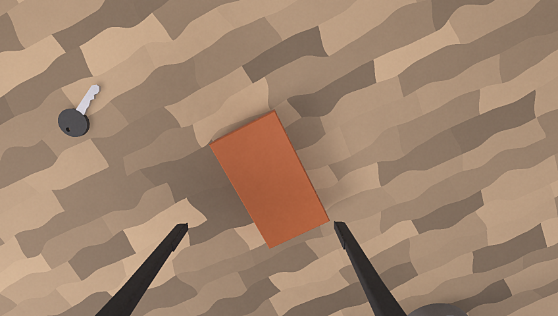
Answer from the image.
Which object lies further away from the lens, the box at <270, 179> or the spot at <84, 271>? Answer in JSON.
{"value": "spot at <84, 271>"}
Which object lies further away from the lens, the spot at <420, 56> or the spot at <545, 271>? Answer in JSON.
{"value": "spot at <545, 271>"}
what is distance of the key at <78, 115> to the camera
Give it in inches. Answer in JSON.
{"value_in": 9.1}
How far is the key at <78, 115> from the spot at <205, 38> (inches)? Answer in JSON.
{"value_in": 5.2}
Is the spot at <205, 38> nearer than 6 inches to the camera or not? Answer in JSON.
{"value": false}
